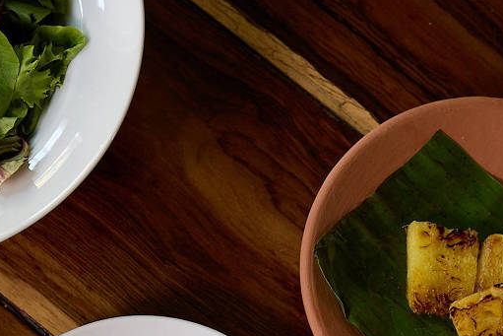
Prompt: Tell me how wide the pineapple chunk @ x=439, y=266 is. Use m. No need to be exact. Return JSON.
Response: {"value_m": 0.04}

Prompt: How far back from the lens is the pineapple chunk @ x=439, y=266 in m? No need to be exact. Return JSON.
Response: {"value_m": 0.59}

